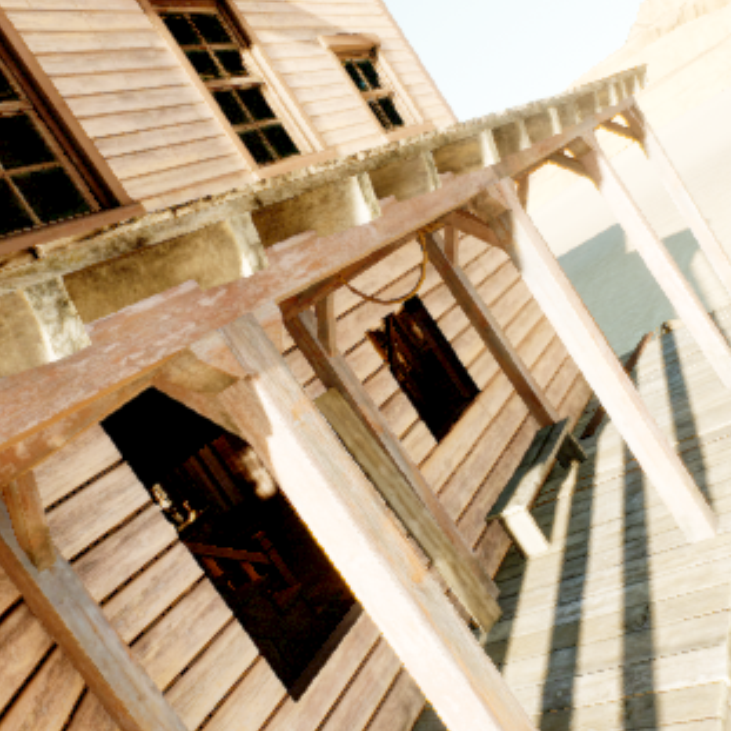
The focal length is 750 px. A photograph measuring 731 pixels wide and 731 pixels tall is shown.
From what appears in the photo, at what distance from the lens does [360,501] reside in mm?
2472

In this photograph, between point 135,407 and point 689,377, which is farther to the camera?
point 689,377

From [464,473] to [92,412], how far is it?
4143mm

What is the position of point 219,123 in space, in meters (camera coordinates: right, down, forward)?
(-1.16, -1.95, 6.04)

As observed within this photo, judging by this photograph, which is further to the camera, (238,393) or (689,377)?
(689,377)

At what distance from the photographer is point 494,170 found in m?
4.54

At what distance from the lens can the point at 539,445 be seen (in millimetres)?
6954

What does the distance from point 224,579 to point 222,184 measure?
2910 millimetres

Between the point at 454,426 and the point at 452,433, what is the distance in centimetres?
10

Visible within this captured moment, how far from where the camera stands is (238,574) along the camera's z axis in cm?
1073

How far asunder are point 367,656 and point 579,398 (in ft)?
15.8

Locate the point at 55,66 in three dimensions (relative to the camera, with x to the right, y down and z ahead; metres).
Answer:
(-2.06, -2.00, 5.08)

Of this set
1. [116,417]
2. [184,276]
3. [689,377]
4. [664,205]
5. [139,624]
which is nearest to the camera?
[184,276]

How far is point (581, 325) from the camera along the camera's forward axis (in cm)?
452

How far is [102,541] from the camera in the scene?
3945 millimetres

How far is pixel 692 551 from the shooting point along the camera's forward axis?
184 inches

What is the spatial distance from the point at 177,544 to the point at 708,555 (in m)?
3.15

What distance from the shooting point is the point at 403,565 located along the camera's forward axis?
8.15 ft

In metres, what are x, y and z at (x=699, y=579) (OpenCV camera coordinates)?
(1.97, 1.25, 4.37)

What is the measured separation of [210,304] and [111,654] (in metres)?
2.05

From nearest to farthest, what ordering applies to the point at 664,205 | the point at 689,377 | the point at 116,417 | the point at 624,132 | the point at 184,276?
the point at 184,276 < the point at 116,417 < the point at 689,377 < the point at 624,132 < the point at 664,205

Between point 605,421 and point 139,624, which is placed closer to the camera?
point 139,624

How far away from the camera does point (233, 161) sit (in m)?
6.00
